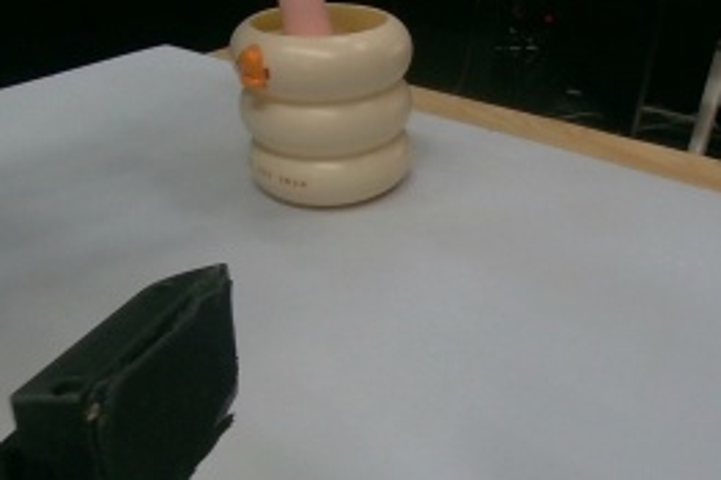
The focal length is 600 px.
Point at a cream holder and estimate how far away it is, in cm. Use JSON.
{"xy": [324, 111], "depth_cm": 32.1}
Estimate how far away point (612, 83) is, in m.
1.746
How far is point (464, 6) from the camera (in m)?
1.548
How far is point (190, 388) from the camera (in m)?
0.078
